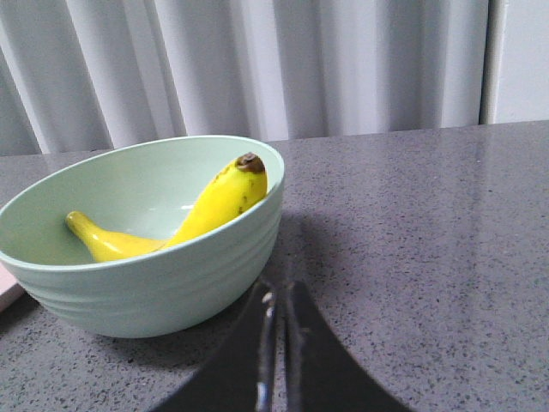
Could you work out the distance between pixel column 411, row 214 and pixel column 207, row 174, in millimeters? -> approx 194 mm
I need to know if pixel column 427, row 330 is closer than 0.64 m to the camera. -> Yes.
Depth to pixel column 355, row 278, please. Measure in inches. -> Its depth is about 12.7 in.
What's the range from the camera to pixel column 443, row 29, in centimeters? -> It's about 55.0 cm away.
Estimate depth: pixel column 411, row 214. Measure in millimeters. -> 397 mm or so.
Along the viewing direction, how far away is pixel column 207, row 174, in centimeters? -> The depth is 38.2 cm.
